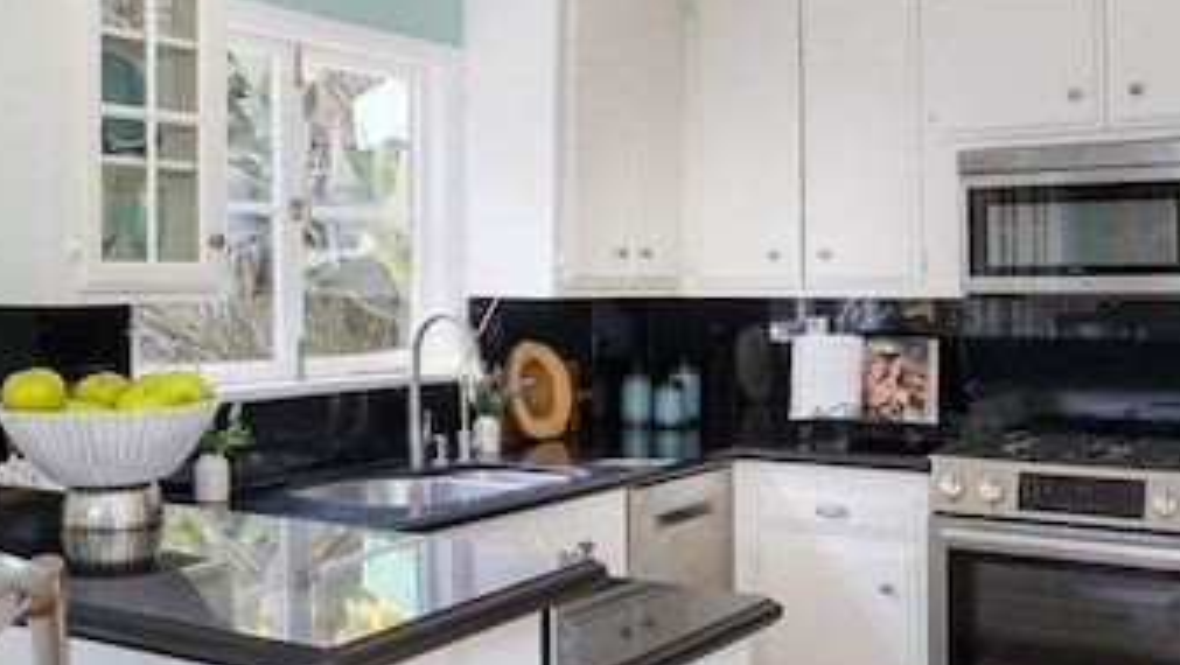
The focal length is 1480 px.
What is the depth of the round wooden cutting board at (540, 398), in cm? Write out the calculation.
Opposite edges: (534, 340), (542, 443)
Real size ≈ 29.9 cm
Size in pixels = √((542 − 534)² + (443 − 340)²) = 103 px
Depth = focal length × real size / size in pixels = 1480 × 29.9 / 103 = 429.6 cm
